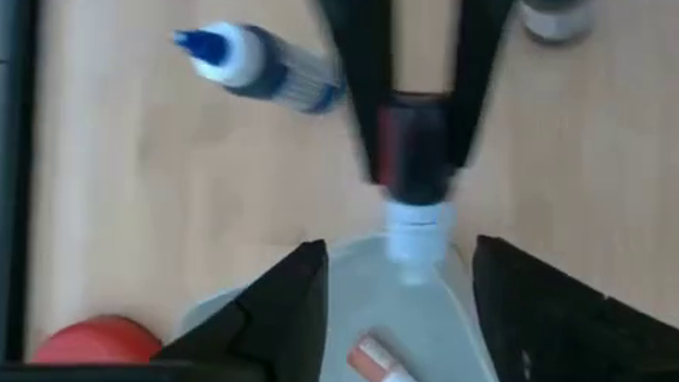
| farther from lens, the spot at pixel (479, 82) or the blue-capped bottle at (242, 59) | The blue-capped bottle at (242, 59) |
| direct distance the blue-capped bottle at (242, 59)–the spot at pixel (431, 236) | 13.8 cm |
| the spot at pixel (34, 268) range from camera | 39.6 cm |
